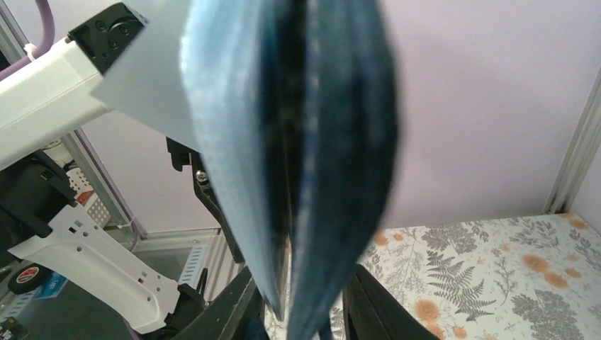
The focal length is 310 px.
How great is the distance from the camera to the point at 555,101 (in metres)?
0.56

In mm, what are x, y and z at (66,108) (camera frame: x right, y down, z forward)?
(-188, -51, 241)

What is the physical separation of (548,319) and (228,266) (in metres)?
0.59

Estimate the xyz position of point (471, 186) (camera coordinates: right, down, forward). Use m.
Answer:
(0.375, 0.031, 0.669)

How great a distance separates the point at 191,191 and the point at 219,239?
13.5 centimetres

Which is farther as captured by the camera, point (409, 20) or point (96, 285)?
point (409, 20)

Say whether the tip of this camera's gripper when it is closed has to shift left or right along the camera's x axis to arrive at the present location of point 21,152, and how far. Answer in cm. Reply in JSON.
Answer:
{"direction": "left", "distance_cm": 24.8}

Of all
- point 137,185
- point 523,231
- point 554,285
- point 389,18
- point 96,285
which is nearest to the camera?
point 96,285

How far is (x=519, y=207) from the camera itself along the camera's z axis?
0.70 meters

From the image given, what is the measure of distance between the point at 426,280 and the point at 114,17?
603 millimetres

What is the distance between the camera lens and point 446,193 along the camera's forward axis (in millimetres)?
680

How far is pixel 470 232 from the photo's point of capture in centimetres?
65.2

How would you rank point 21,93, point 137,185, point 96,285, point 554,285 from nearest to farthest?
point 21,93 → point 96,285 → point 554,285 → point 137,185

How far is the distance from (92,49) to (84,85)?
0.03 metres

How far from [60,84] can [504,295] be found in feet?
2.23

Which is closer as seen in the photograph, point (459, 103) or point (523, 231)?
point (459, 103)

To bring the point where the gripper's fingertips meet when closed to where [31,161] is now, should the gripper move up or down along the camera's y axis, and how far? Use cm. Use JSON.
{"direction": "up", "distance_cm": 4.6}

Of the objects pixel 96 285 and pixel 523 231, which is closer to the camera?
pixel 96 285

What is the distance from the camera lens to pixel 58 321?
2.001 ft

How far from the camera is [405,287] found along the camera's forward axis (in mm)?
570

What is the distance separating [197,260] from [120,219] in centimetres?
22.4

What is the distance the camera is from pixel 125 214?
0.74 metres

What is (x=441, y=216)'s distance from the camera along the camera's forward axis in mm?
718

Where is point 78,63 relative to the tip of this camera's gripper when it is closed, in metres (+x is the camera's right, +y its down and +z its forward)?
(-0.165, -0.114, 0.125)

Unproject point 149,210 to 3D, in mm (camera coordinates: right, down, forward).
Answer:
(-374, 92, 746)

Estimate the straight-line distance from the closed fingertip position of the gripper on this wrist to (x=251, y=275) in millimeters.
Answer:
22

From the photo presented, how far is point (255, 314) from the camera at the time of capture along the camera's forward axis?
0.279 feet
